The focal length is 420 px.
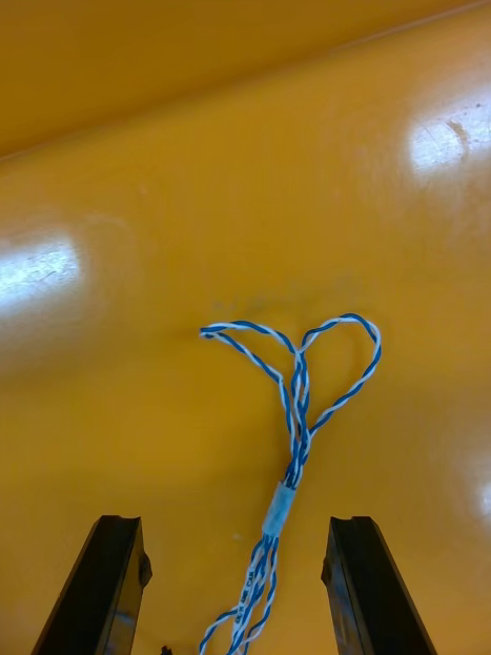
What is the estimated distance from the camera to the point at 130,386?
5.40 inches

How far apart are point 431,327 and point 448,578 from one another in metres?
0.096

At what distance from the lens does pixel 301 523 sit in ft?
0.485

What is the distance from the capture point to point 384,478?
0.144m

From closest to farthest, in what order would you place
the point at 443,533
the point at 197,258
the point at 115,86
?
the point at 115,86
the point at 197,258
the point at 443,533

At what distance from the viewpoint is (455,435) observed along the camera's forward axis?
14.0 centimetres

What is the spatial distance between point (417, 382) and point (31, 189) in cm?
13.6

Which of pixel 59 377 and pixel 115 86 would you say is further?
pixel 59 377

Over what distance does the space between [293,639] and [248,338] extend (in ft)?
0.400

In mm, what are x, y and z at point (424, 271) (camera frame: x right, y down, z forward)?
(55, -17, 128)

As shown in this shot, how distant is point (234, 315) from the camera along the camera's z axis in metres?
0.132

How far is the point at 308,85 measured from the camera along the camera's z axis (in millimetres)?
117

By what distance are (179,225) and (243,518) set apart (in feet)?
0.340

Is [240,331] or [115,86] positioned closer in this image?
[115,86]

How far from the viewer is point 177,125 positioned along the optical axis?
0.392ft

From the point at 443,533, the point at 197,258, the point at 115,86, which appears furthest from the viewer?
the point at 443,533

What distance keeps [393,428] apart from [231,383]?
0.056 meters

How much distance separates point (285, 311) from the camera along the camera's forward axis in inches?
5.16

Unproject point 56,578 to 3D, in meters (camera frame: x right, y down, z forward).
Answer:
(-0.072, 0.096, 0.155)

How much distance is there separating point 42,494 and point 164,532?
4.6 centimetres

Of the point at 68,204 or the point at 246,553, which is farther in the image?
the point at 246,553

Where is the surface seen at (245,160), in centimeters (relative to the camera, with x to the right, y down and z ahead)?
(0.0, -4.9, 12.1)

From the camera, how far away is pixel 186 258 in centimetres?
12.8
